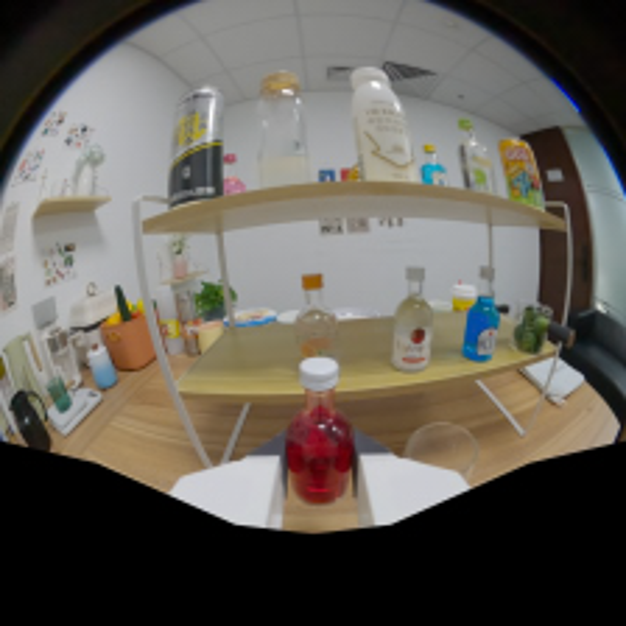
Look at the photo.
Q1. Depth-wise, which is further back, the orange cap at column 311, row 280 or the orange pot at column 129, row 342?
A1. orange pot

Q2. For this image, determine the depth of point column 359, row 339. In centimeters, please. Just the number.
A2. 31.0

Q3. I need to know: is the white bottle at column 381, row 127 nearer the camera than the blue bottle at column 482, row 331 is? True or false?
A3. true

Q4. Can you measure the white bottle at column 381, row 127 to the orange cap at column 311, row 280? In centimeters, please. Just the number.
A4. 15.0

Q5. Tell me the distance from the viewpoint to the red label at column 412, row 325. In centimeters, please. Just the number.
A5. 20.5

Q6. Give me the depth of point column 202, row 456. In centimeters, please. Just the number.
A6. 24.0

